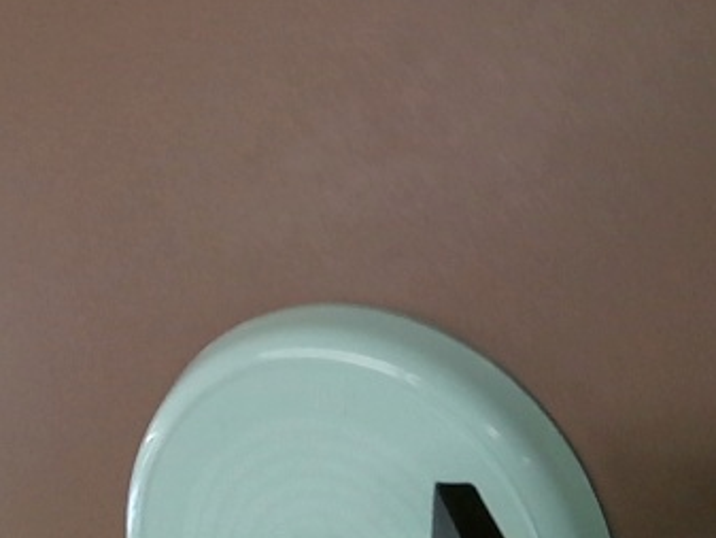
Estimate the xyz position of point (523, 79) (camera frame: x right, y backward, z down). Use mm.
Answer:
(53, -273, -62)

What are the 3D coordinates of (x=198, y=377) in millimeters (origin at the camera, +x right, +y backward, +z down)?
(-60, -308, 40)

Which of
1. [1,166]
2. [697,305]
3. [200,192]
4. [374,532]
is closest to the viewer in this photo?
[697,305]

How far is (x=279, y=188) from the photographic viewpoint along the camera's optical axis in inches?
12.11

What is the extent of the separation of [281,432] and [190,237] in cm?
8.5

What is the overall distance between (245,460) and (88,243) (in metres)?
0.116

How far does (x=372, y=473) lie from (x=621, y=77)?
0.149m

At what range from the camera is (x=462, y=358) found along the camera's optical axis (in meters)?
0.281

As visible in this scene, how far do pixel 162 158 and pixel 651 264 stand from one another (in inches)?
7.19

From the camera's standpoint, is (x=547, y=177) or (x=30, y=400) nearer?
(x=547, y=177)

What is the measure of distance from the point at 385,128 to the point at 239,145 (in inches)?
2.33

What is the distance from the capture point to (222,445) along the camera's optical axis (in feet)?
1.001

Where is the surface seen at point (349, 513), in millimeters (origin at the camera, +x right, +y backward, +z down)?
(-4, -289, 82)

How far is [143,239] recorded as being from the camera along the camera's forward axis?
33.2cm

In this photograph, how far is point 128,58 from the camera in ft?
1.074

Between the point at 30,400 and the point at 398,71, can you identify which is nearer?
the point at 398,71

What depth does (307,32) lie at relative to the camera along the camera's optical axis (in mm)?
298

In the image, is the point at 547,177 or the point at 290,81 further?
the point at 290,81

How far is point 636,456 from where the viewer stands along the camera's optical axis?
0.892ft

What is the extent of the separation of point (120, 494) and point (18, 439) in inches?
2.35

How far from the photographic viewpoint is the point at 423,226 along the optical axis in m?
0.289

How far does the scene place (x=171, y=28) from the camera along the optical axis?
0.319 meters

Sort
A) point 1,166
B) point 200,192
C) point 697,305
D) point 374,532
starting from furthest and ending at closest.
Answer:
point 1,166 > point 200,192 > point 374,532 > point 697,305
